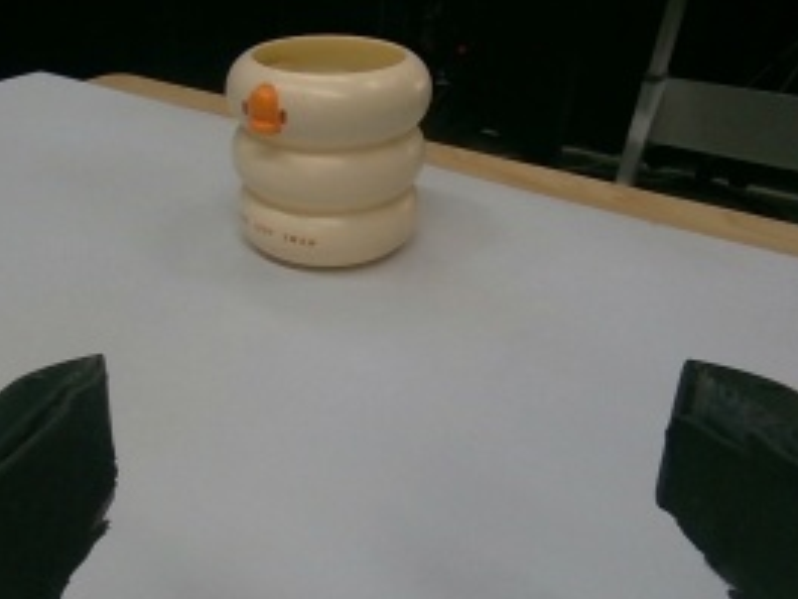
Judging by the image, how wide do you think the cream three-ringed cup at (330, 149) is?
9.6 centimetres.
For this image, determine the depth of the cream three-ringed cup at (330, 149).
30.8 centimetres.
